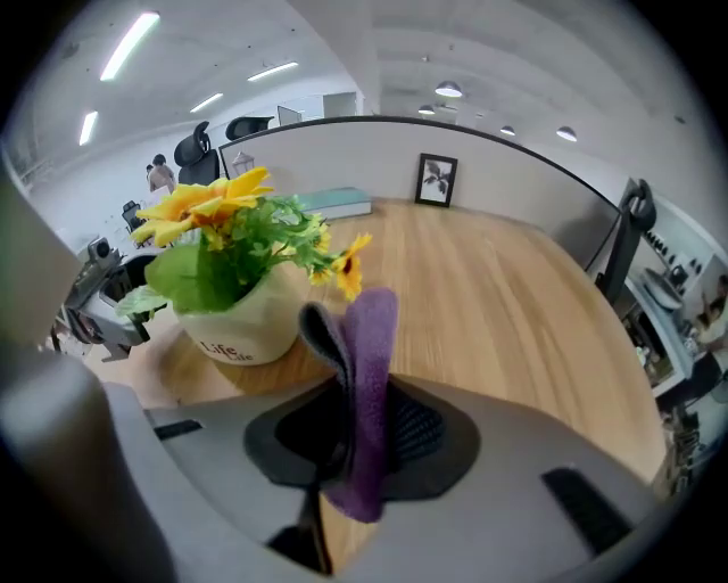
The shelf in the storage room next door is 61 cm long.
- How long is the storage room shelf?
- The storage room shelf is 61 cm long.
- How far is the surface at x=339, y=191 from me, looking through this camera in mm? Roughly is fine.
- 465 mm
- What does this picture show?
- A gripper holds a folded purple cloth over a wooden desk with a pot of yellow artificial-looking flowers on it.
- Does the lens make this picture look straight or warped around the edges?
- Warped, with a fisheye look
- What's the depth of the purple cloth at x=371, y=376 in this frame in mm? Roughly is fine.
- 86 mm
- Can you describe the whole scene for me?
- A gripper is holding a purple and grey cloth above a light wooden desk in a bright, open office-like room. A cream pot of yellow flowers sits on the left of the desk, with a teal-topped box or book and a small black picture frame near the grey partition behind. Office chairs, people and ceiling lights can be seen beyond the desk.
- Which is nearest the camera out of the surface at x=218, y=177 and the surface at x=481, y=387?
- The surface at x=481, y=387
